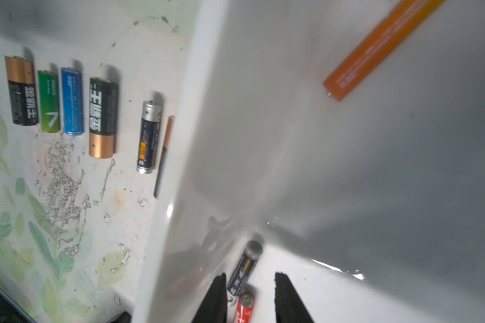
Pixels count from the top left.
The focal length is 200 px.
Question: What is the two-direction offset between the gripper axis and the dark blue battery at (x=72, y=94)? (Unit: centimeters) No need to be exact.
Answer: Left by 13 cm, then up by 7 cm

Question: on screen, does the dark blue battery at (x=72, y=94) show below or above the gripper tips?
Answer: Above

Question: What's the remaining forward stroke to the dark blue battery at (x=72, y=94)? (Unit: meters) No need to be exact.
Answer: About 0.09 m

